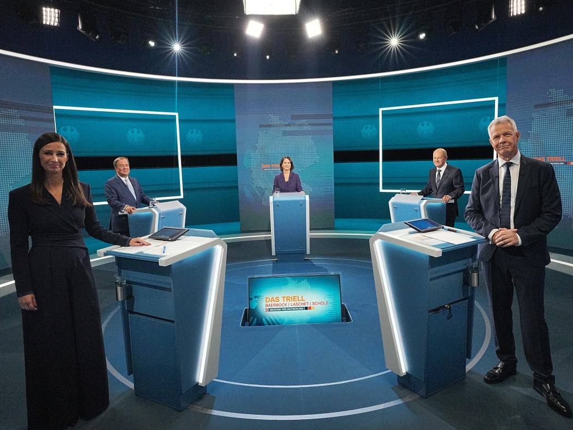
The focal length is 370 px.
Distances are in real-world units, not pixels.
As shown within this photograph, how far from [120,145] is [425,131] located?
261 inches

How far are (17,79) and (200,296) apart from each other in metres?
5.67

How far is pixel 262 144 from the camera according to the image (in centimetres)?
826

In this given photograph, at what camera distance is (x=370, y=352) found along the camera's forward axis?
2959 mm

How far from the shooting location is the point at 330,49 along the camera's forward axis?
7.35 metres

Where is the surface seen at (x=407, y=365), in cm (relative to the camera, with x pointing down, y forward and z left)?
(100, 242, -80)

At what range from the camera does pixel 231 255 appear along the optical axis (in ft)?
20.5

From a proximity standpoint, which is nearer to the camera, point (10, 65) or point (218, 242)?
point (218, 242)

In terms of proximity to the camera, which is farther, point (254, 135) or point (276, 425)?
point (254, 135)

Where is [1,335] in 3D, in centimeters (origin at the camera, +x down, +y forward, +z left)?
(112, 349, 263)

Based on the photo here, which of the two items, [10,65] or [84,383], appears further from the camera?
[10,65]

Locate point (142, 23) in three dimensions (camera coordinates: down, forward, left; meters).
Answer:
(-3.39, 6.55, 2.54)

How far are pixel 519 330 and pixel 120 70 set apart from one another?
7493 millimetres

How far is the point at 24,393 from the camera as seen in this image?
2567 millimetres

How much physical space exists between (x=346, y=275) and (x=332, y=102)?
186 inches

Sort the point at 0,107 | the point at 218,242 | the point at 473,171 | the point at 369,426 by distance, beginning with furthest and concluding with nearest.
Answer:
the point at 473,171 > the point at 0,107 > the point at 218,242 > the point at 369,426

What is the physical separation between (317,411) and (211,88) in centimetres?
779

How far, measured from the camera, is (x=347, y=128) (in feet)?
28.9

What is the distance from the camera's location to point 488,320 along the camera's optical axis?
3.48 meters

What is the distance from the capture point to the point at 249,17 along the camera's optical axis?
6811 mm

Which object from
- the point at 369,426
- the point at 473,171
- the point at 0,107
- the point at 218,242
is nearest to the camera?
the point at 369,426

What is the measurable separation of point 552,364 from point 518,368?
0.27 m

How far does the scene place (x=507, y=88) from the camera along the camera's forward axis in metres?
6.42
